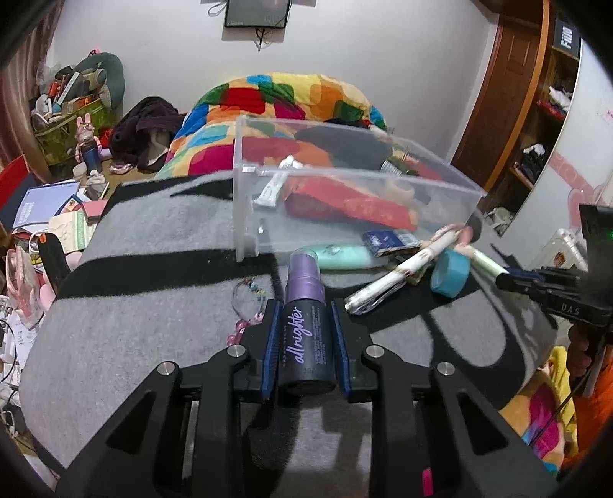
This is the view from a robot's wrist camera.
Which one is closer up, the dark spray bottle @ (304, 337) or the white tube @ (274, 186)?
The dark spray bottle is nearer.
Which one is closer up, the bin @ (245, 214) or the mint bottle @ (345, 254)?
The bin is nearer.
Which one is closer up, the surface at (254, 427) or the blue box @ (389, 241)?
The surface at (254, 427) is nearer.
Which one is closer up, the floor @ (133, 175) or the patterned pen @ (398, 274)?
The patterned pen is nearer.
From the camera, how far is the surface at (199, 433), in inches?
The depth is 1.6 inches.
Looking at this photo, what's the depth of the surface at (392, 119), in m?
It's roughly 1.773 meters from the lens.
